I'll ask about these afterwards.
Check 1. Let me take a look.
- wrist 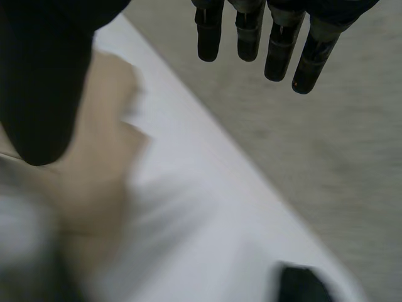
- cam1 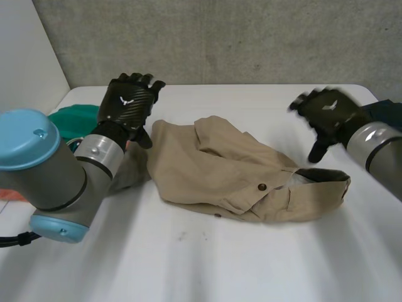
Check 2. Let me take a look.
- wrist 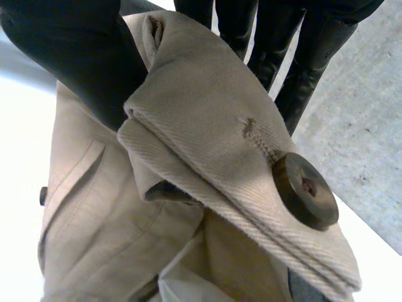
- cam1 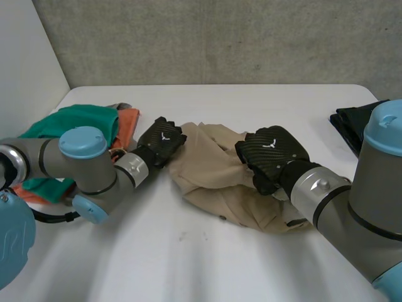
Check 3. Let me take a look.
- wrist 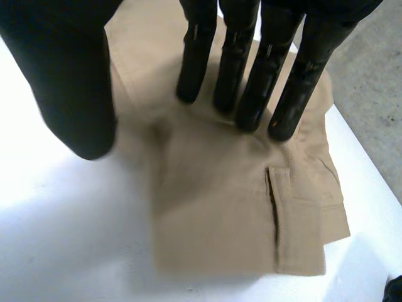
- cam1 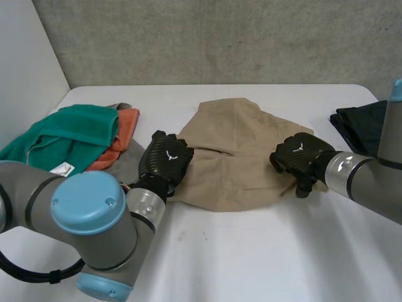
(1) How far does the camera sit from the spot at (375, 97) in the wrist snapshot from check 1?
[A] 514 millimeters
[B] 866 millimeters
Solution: A
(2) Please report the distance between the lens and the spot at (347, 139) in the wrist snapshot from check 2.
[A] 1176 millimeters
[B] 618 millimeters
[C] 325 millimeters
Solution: B
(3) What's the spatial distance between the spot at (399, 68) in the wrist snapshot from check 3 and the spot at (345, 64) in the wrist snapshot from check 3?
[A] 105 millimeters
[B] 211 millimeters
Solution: A
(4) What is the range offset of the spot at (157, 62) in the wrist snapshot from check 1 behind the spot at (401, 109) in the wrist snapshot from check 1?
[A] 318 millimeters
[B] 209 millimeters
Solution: B
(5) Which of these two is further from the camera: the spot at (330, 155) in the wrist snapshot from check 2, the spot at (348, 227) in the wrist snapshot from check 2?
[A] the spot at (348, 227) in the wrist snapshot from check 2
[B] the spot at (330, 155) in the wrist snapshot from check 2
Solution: B
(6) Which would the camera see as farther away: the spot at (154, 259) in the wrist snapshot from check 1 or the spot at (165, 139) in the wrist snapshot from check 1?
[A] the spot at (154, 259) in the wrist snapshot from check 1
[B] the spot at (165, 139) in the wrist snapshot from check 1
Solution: B
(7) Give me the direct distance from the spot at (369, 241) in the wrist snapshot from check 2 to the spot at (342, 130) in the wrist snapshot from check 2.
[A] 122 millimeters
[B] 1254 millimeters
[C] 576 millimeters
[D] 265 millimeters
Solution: D
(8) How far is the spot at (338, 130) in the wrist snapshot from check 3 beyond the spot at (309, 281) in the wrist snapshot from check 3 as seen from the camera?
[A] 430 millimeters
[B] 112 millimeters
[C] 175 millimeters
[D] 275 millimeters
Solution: D
